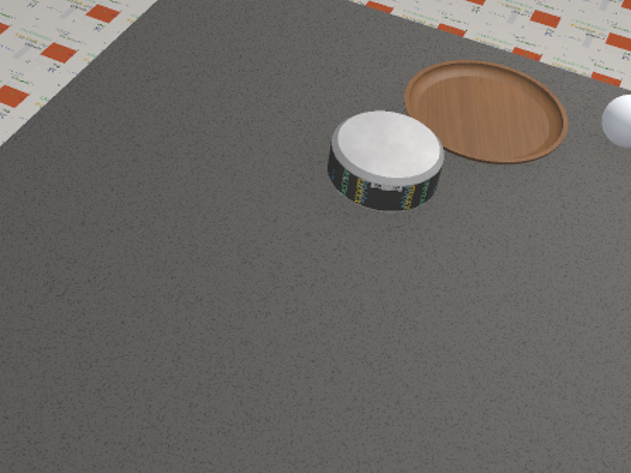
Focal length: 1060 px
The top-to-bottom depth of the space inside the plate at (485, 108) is 0.8 cm.
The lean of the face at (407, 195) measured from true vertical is 0 deg.
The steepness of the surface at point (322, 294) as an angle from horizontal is 0 deg.
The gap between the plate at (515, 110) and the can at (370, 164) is 1.3 cm.
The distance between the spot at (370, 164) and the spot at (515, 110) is 18.2 cm.
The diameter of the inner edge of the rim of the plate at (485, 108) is 12.7 cm.
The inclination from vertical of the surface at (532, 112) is 90 deg.
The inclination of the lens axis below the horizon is 45 deg.
